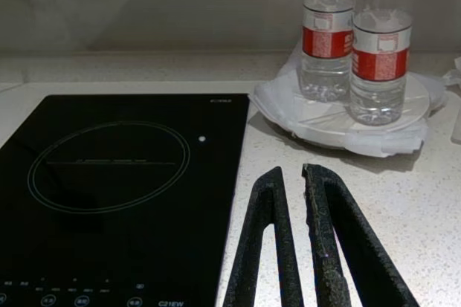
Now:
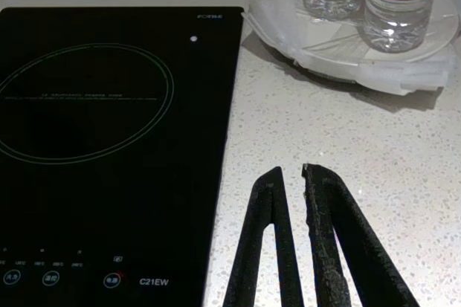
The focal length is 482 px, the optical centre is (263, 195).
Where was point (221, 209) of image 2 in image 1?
[230, 248]
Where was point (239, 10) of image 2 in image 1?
[246, 95]
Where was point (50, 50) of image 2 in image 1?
[86, 127]
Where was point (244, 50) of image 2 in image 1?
[250, 126]
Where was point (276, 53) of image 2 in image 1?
[277, 127]
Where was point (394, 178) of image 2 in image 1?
[378, 223]
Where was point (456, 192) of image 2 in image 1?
[432, 235]
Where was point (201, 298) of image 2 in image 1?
out of view
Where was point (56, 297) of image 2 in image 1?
out of view
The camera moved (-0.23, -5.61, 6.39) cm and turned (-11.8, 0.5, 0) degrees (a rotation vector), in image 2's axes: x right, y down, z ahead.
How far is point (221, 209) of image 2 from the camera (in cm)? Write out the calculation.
Match in image 1: (230, 248)
Lens distortion: small
Without the rotation = (230, 248) rotated by (11.8, -0.5, 0) degrees = (226, 148)
Shift in y = 148 - 209 = -61 px
Pixels from centre = 148 - 195 = -47 px
Depth = (focal length * move down - pixels from centre * move ahead) / shift = (482 * (-5.61) - (-47) * 6.39) / (-61) = (-2704.02 - (-300.33)) / (-61) = -2403.69 / (-61) = 39.4 cm
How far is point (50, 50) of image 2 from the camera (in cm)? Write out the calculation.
Match in image 1: (86, 127)
Lens distortion: small
Without the rotation = (86, 127) rotated by (11.8, -0.5, 0) degrees = (72, 21)
Shift in y = 21 - 50 = -29 px
Pixels from centre = 21 - 195 = -174 px
Depth = (focal length * move down - pixels from centre * move ahead) / shift = (482 * (-5.61) - (-174) * 6.39) / (-29) = (-2704.02 - (-1111.86)) / (-29) = -1592.16 / (-29) = 54.9 cm
